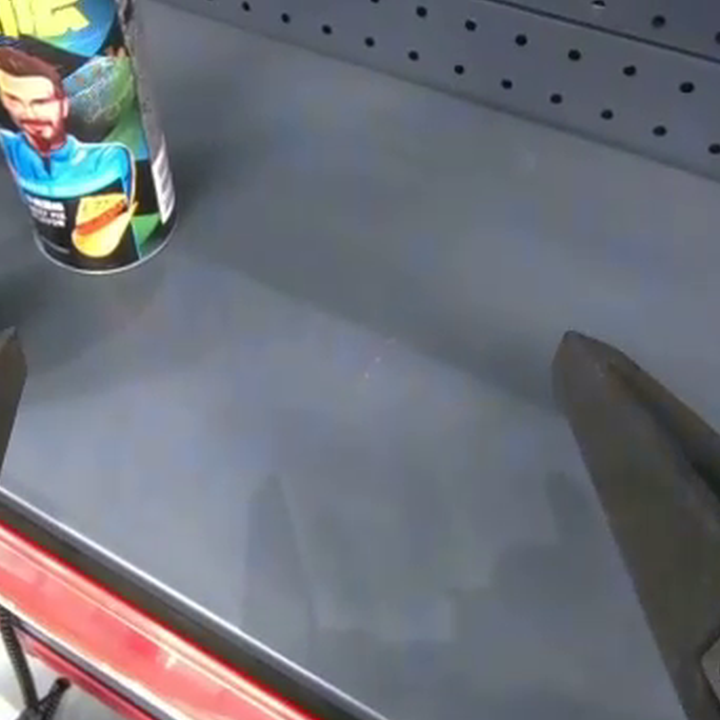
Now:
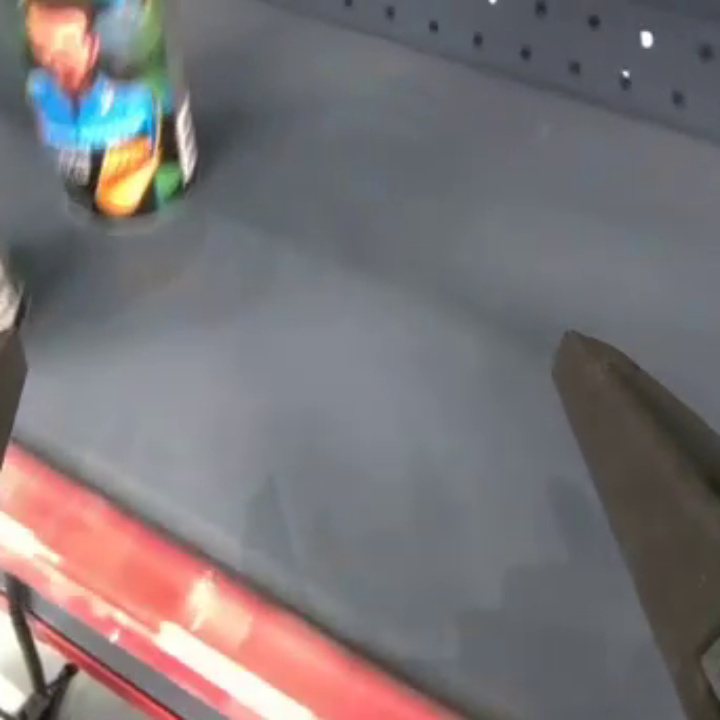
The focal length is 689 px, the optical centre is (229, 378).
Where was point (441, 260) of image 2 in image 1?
[424, 302]
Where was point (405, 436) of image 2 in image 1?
[389, 492]
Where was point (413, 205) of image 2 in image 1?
[395, 244]
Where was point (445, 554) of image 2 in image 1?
[431, 617]
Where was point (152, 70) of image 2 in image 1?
[125, 121]
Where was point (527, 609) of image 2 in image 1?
[514, 674]
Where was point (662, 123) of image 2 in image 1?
[644, 154]
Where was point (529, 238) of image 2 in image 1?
[513, 278]
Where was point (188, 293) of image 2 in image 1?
[167, 341]
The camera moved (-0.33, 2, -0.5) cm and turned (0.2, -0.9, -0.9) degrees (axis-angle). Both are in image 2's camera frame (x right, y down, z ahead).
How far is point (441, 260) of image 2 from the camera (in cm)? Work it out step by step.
Same point in image 1: (424, 302)
Lens distortion: small
Corrected for the turn = (424, 302) rotated by (-0.2, 0.9, 0.9) degrees = (437, 307)
Disparity in y = 307 − 260 = 47 px
Pixels from centre = 307 − 378 = -71 px
Depth = (focal length × move down − pixels from centre × move ahead) ÷ disparity = (689 × 2 − (-71) × (-0.5)) ÷ 47 = (1378 − 35.5) ÷ 47 = 1342.5 ÷ 47 = 28.6 cm
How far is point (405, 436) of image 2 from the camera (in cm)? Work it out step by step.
Same point in image 1: (389, 492)
Lens distortion: small
Corrected for the turn = (389, 492) rotated by (-0.2, 0.9, 0.9) degrees = (399, 498)
Disparity in y = 498 − 436 = 62 px
Pixels from centre = 498 − 378 = 120 px
Depth = (focal length × move down − pixels from centre × move ahead) ÷ disparity = (689 × 2 − 120 × (-0.5)) ÷ 62 = (1378 − (-60)) ÷ 62 = 1438 ÷ 62 = 23.2 cm
